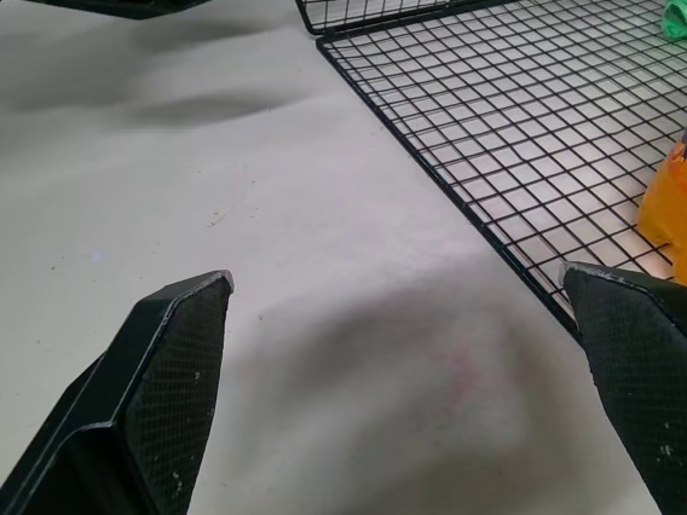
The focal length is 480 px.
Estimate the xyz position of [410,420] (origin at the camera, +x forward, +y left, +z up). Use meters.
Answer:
(0.134, -0.019, -0.046)

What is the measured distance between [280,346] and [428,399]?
0.155 feet

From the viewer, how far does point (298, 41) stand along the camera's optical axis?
0.281 metres

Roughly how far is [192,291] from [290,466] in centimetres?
6.4

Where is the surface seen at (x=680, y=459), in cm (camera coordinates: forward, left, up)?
(6.9, -4.9, -3.0)

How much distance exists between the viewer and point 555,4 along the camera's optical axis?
1.072 feet

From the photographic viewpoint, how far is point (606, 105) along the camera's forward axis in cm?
24.9

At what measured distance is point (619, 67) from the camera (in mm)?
269

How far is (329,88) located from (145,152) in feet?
0.326

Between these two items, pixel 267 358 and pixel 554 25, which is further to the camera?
pixel 554 25

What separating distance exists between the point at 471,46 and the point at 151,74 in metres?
0.182

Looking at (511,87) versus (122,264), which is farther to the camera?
(511,87)

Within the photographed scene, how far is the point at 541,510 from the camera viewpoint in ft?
0.388

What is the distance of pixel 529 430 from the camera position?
0.430 ft

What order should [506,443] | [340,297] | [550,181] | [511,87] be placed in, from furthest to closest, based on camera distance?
[511,87] → [550,181] → [340,297] → [506,443]

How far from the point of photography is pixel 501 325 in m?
0.155

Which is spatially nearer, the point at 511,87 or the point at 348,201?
the point at 348,201

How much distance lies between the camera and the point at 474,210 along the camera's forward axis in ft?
0.634

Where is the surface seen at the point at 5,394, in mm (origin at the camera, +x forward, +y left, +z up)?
(135, 98, -40)

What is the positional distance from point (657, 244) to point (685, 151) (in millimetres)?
40

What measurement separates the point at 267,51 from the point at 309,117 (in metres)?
0.070

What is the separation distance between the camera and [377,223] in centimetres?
18.5

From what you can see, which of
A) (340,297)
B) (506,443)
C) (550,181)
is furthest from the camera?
(550,181)
